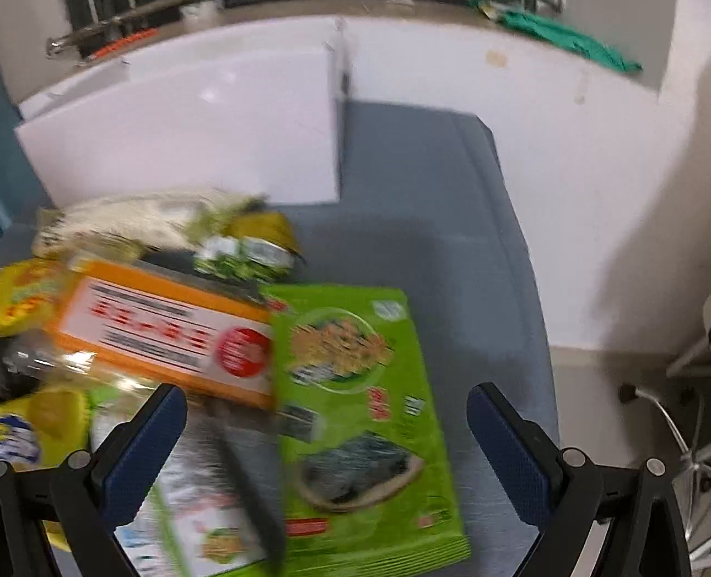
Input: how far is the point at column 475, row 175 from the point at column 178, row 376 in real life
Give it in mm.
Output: They're about 277 millimeters apart.
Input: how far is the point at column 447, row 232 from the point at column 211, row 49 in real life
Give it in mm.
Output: They're about 336 millimeters apart.
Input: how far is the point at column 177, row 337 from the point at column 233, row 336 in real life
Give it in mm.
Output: They're about 27 millimeters apart.
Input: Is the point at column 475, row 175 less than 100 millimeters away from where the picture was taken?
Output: no
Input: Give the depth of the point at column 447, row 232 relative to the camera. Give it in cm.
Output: That's 23.4 centimeters.
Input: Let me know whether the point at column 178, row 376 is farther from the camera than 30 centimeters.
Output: no
